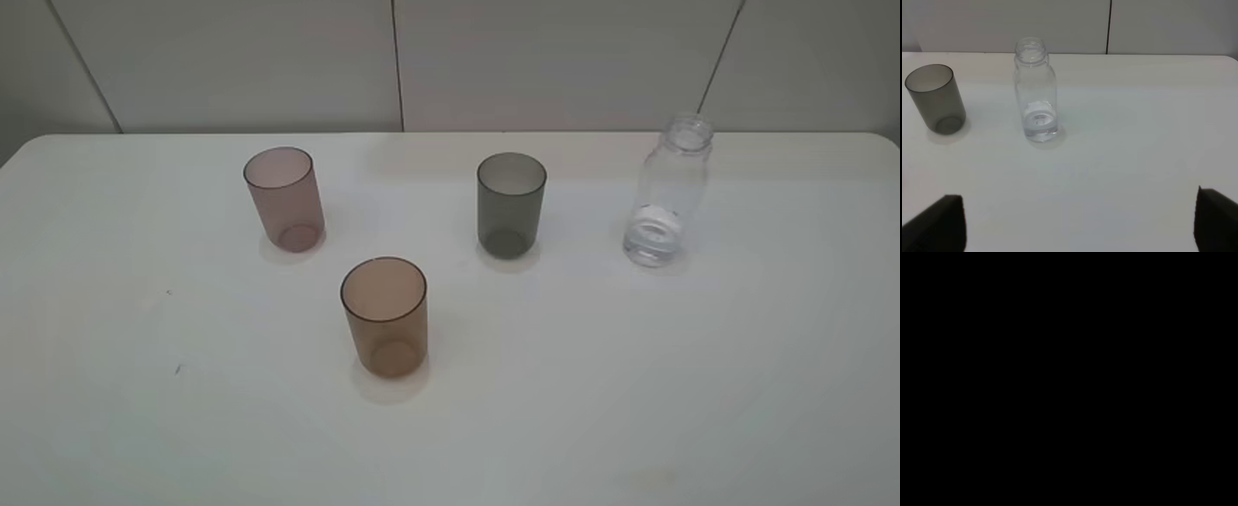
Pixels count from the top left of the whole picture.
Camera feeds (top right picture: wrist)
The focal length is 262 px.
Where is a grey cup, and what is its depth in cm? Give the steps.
Position in the image: (936, 99)
Opposite edges: (922, 66), (957, 131)
Apparent size = √((957 - 922)² + (131 - 66)²) = 74 px
Real size ≈ 12.6 cm
Depth = focal length × real size / apparent size = 262 × 12.6 / 74 = 44.6 cm
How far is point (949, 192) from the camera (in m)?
0.404
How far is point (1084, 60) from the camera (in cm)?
65.2
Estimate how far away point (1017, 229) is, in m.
0.362
